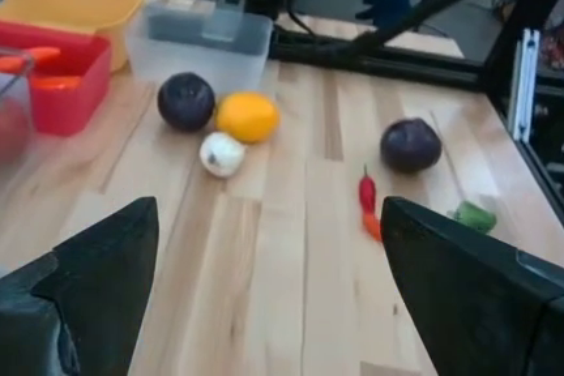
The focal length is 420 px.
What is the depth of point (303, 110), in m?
0.559
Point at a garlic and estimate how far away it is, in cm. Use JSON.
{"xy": [219, 153], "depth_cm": 43.0}
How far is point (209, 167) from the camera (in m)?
0.436
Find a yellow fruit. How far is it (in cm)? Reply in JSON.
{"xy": [246, 112], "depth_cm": 47.1}
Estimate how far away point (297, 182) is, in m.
0.453
